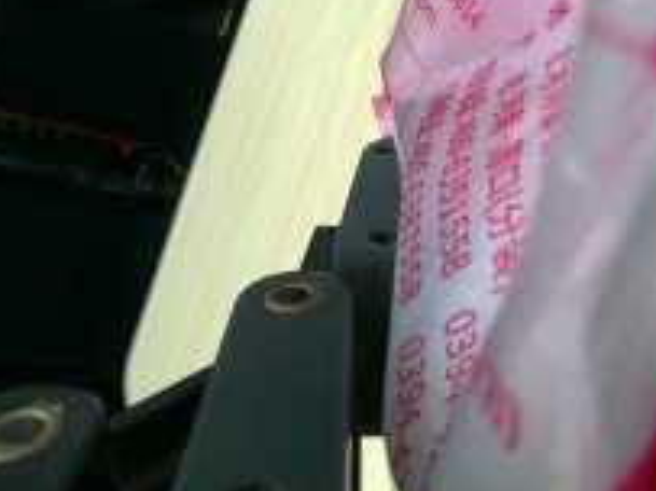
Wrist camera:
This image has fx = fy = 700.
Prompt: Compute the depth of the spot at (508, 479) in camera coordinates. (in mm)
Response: 63 mm

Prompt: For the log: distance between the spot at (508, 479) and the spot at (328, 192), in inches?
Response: 10.8 in

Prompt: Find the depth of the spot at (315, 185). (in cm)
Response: 34.4 cm

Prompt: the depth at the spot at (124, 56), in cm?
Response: 166.6 cm

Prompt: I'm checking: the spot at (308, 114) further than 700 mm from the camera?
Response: Nope

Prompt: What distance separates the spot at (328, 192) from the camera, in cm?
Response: 33.2 cm

